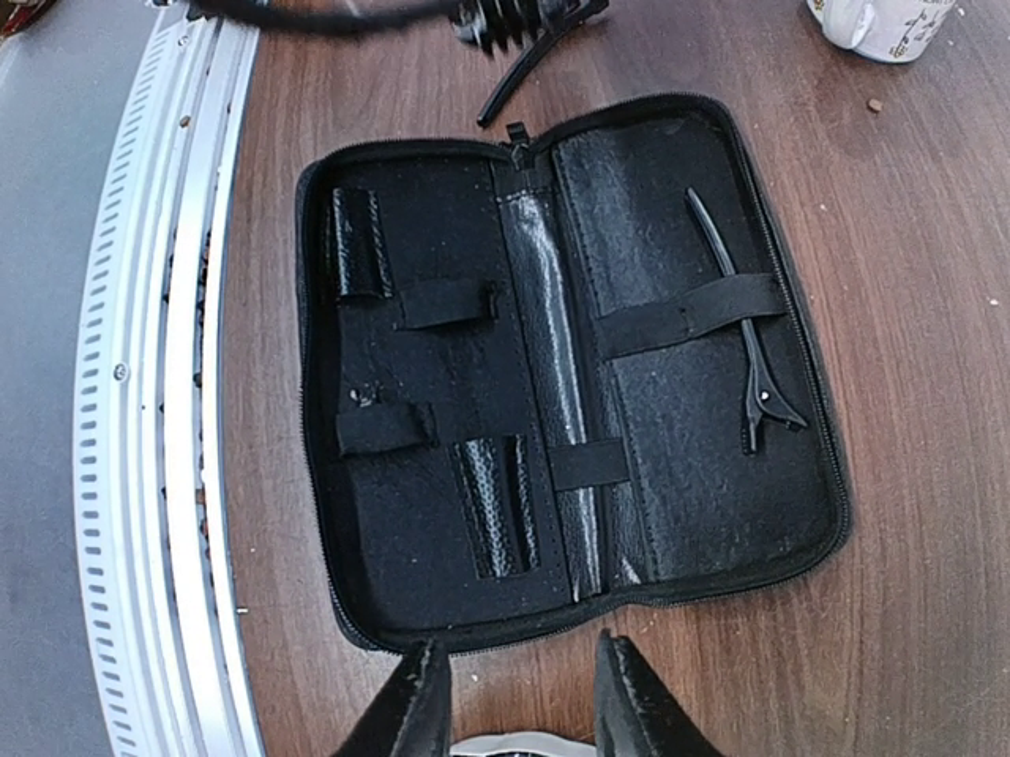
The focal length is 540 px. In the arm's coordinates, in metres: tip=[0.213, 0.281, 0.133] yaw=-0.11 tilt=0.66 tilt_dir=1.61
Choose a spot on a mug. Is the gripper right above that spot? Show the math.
Mug: pixel (886, 30)
Going straight down, the gripper lands at: (553, 581)
Offset right in the image ≈ 0.204 m
Offset up in the image ≈ 0.267 m
Image right, in the arm's axes = (cos(yaw), sin(yaw)) = (cos(-0.11), sin(-0.11)) = (0.994, -0.110)
Image up, in the arm's axes = (-sin(yaw), cos(yaw)) = (0.110, 0.994)
Move = offset right · image right + offset up · image up = 0.204 · (0.994, -0.110) + 0.267 · (0.110, 0.994) = (0.232, 0.243) m
New position = tip + move = (0.213, 0.281) + (0.232, 0.243) = (0.445, 0.524) m
Length of the move = √(0.232² + 0.243²) = 0.336 m
Lined up (within 0.02 m)? 0.336 ≥ 0.02, so no
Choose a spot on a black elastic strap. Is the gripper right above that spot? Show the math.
Black elastic strap: pixel (650, 327)
Going straight down, the gripper lands at: (553, 581)
Offset right in the image ≈ 0.042 m
Offset up in the image ≈ 0.100 m
Image right, in the arm's axes = (cos(yaw), sin(yaw)) = (cos(-0.11), sin(-0.11)) = (0.994, -0.110)
Image up, in the arm's axes = (-sin(yaw), cos(yaw)) = (0.110, 0.994)
Move = offset right · image right + offset up · image up = 0.042 · (0.994, -0.110) + 0.100 · (0.110, 0.994) = (0.053, 0.095) m
New position = tip + move = (0.213, 0.281) + (0.053, 0.095) = (0.266, 0.376) m
Length of the move = √(0.053² + 0.095²) = 0.109 m
Lined up (within 0.02 m)? 0.109 ≥ 0.02, so no
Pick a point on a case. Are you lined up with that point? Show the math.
Case: pixel (548, 338)
Going straight down, the gripper lands at: (553, 581)
Offset right in the image ≈ 0.000 m
Offset up in the image ≈ 0.099 m
Image right, in the arm's axes = (cos(yaw), sin(yaw)) = (cos(-0.11), sin(-0.11)) = (0.994, -0.110)
Image up, in the arm's axes = (-sin(yaw), cos(yaw)) = (0.110, 0.994)
Move = offset right · image right + offset up · image up = 0.000 · (0.994, -0.110) + 0.099 · (0.110, 0.994) = (0.011, 0.098) m
New position = tip + move = (0.213, 0.281) + (0.011, 0.098) = (0.224, 0.379) m
Length of the move = √(0.011² + 0.098²) = 0.099 m
Lined up (within 0.02 m)? 0.099 ≥ 0.02, so no
